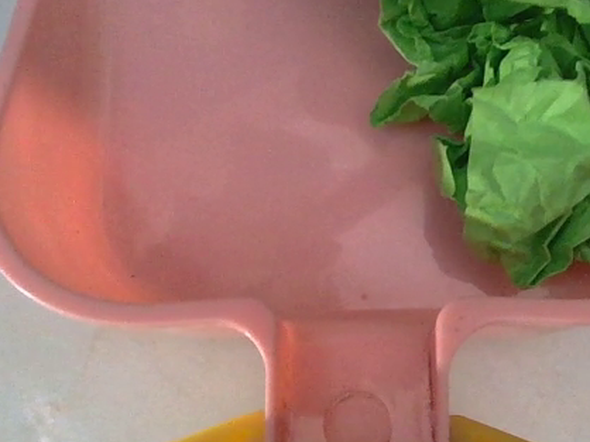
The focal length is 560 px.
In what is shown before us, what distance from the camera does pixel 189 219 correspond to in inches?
4.84

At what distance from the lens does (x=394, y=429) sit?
7.4 cm

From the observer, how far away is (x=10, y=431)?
0.382 ft

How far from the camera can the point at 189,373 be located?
115 millimetres

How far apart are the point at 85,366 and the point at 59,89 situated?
0.190ft

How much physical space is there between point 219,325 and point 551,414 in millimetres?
71

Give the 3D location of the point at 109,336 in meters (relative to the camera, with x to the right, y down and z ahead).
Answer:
(-0.039, 0.024, 0.119)

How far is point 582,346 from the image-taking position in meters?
0.108

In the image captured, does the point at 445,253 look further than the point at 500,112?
Yes

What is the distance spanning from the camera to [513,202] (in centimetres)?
9.0

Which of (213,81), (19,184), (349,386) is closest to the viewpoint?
(349,386)

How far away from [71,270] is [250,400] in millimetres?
42

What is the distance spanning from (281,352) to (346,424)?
0.014m

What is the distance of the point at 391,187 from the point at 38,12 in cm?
8.1

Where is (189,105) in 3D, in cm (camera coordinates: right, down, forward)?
(-2.4, -2.6, 13.0)

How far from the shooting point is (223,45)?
0.134 metres

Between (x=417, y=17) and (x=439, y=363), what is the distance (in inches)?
2.68

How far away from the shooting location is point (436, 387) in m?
0.073

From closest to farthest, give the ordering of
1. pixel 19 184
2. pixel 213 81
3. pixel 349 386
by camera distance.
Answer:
pixel 349 386, pixel 19 184, pixel 213 81

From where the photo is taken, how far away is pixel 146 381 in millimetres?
116

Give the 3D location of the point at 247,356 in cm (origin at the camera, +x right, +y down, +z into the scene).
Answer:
(-1.0, 2.8, 11.5)

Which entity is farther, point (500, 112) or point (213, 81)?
point (213, 81)
